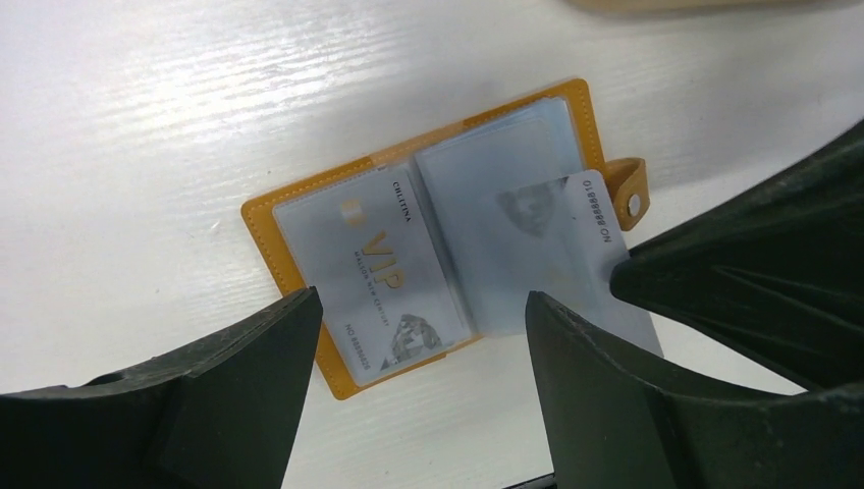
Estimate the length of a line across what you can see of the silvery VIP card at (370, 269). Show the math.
Actual span ≈ 9.0 cm
Edge pixels: (337, 185), (409, 364)
Span in pixels = √((409 - 337)² + (364 - 185)²) = 193 px
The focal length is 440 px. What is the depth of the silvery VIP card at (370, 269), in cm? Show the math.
Distance = focal length × actual span / span in pixels = 440 × 9.0 / 193 = 20.5 cm
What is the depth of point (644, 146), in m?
0.211
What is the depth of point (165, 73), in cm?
16.6
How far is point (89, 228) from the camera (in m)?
0.177
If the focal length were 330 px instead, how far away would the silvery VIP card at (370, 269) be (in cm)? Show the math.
Distance = focal length × actual span / span in pixels = 330 × 9.0 / 193 = 15.4 cm
